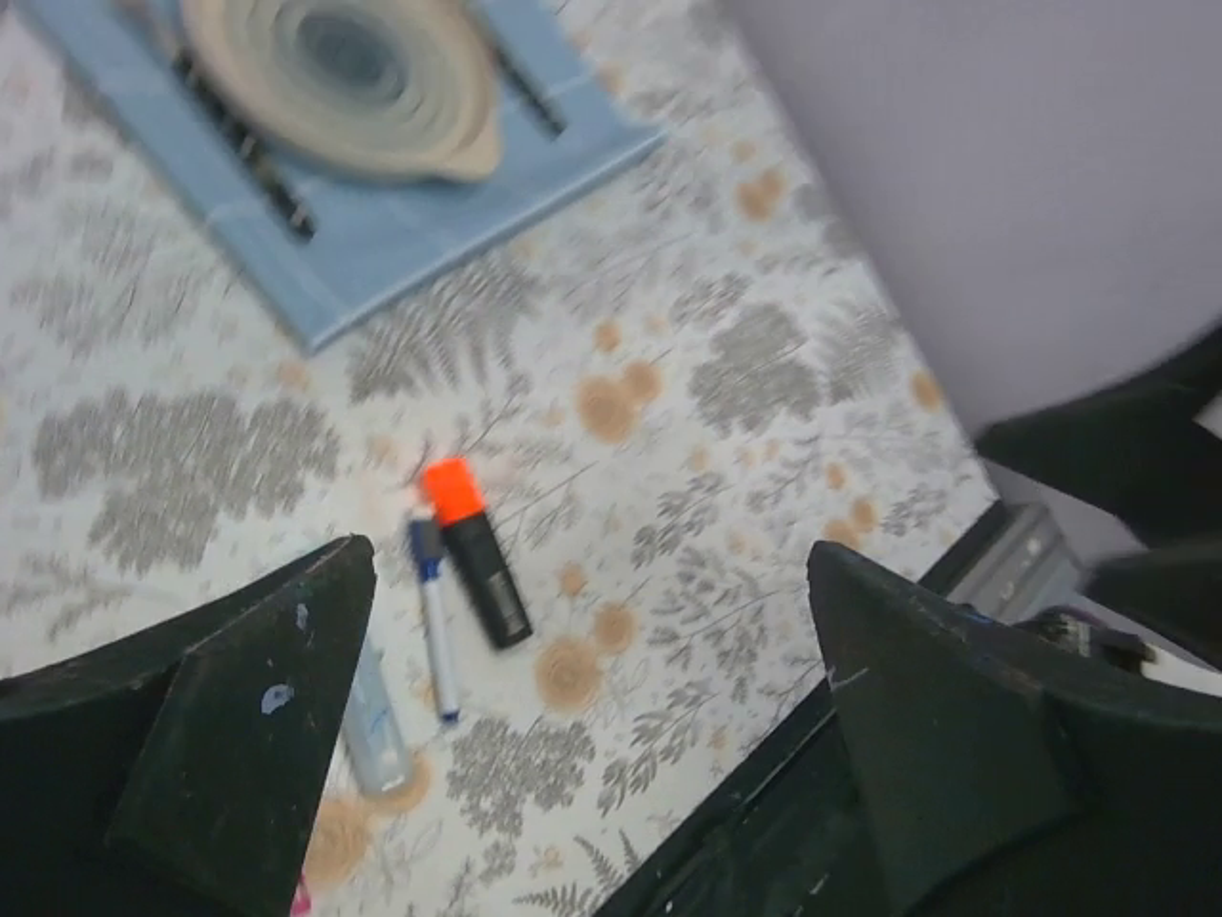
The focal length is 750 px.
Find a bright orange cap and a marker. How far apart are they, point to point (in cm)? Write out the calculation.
Bright orange cap: pixel (447, 482), depth ~ 40.2 cm
Marker: pixel (426, 535), depth ~ 38.9 cm
Offset in the image plane ~ 2.9 cm
Depth offset = 40.2 - 38.9 = 1.3 cm
Distance = sqrt(offset in the image plane**2 + depth offset**2) = sqrt(2.9**2 + 1.3**2) = 3.2 cm
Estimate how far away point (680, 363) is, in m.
0.54
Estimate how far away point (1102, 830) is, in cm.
6.1
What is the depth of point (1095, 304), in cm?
63.7
